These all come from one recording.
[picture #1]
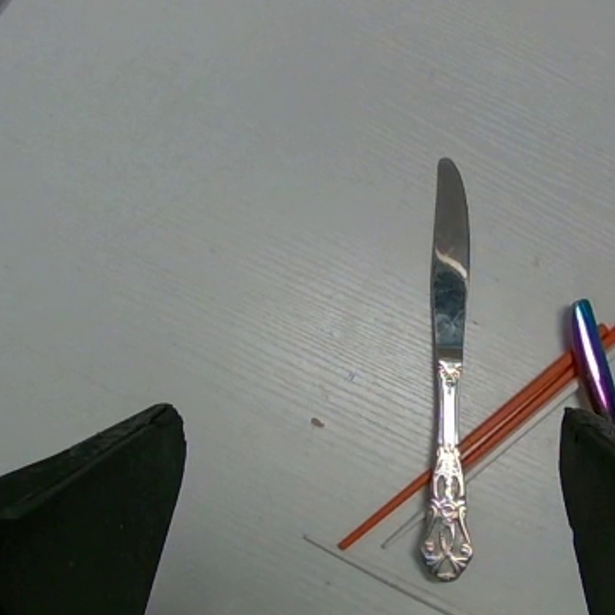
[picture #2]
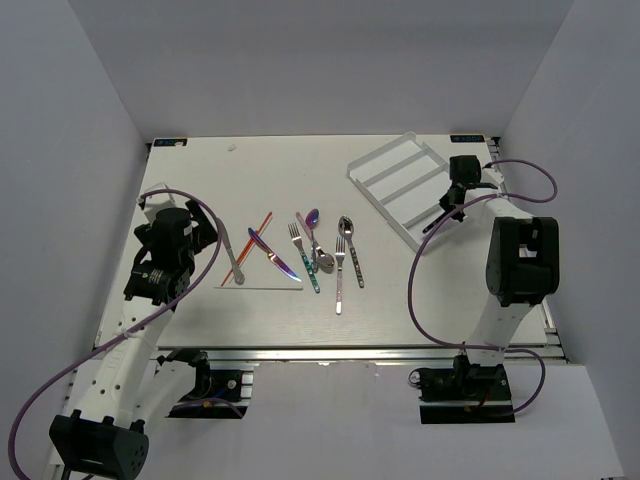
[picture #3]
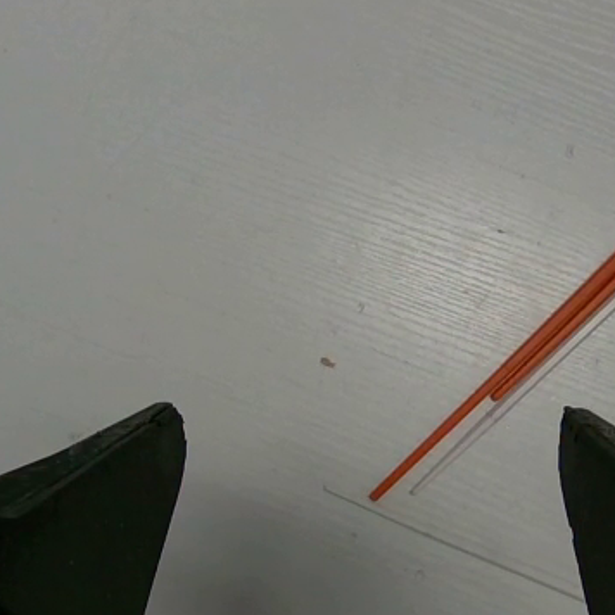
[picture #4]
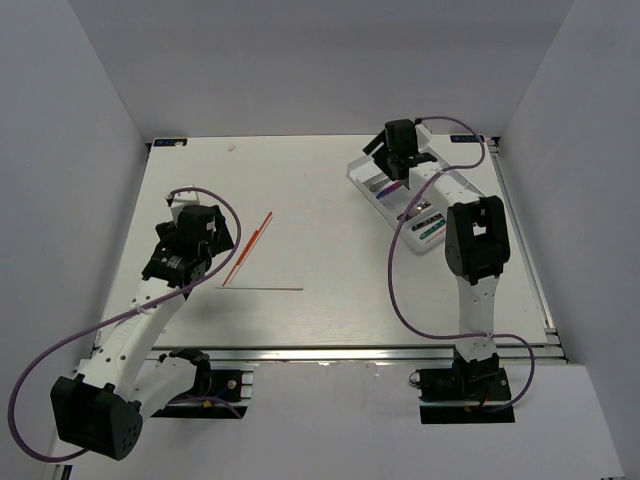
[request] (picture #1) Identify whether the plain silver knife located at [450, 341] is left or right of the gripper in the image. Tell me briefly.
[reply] Right, I think.
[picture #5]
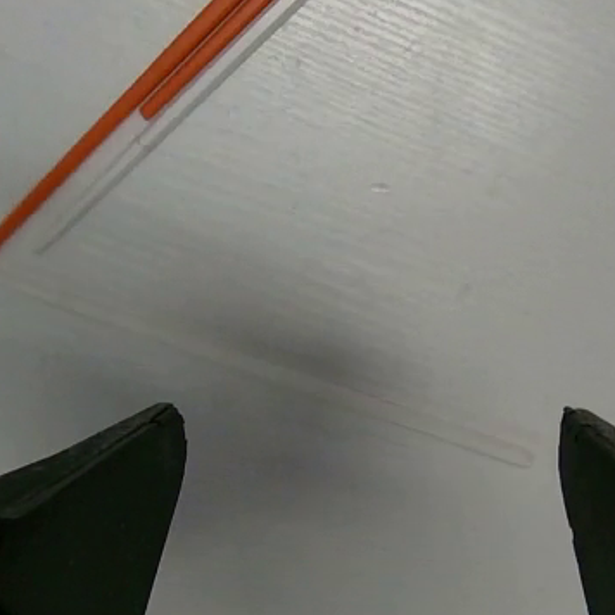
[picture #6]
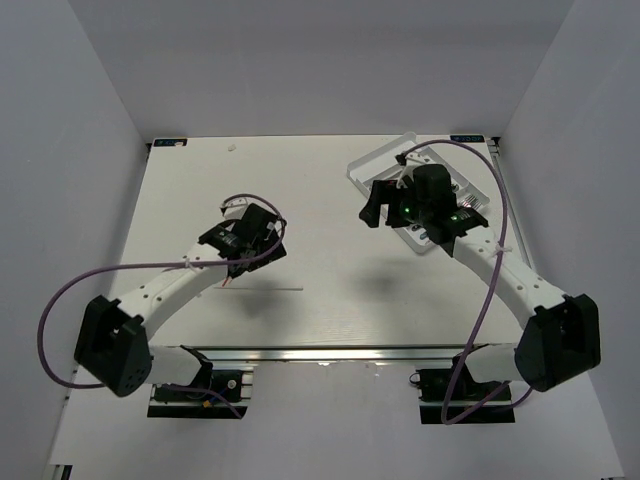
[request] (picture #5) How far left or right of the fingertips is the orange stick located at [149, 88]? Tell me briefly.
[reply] 72 mm left.
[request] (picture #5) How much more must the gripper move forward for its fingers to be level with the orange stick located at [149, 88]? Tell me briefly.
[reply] 114 mm ahead.
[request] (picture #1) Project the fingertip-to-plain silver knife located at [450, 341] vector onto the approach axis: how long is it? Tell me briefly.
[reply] About 153 mm along the axis.
